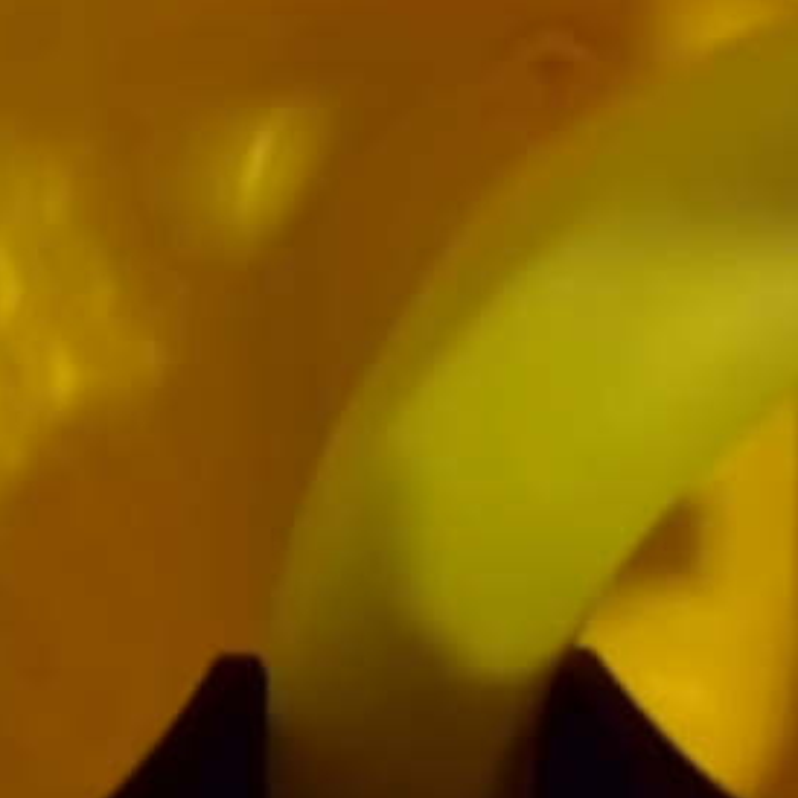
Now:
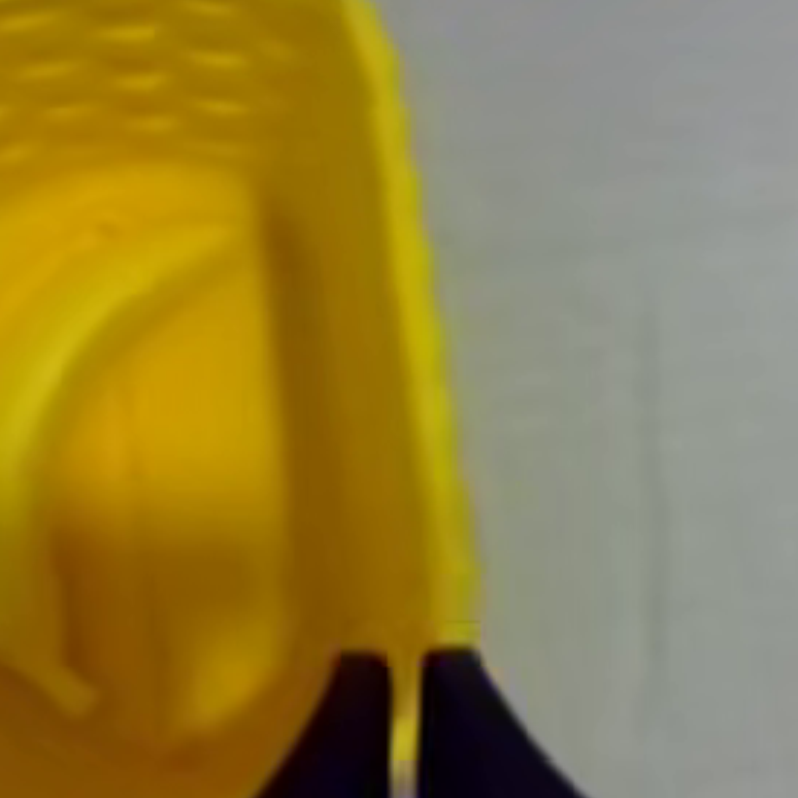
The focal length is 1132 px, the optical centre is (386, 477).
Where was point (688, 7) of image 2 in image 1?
out of view
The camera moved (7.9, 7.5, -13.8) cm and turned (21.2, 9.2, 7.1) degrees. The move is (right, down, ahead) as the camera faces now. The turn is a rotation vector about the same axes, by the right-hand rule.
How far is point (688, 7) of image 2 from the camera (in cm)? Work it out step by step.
In image 1: out of view, so can't triangulate
Depth ~ 38.1 cm
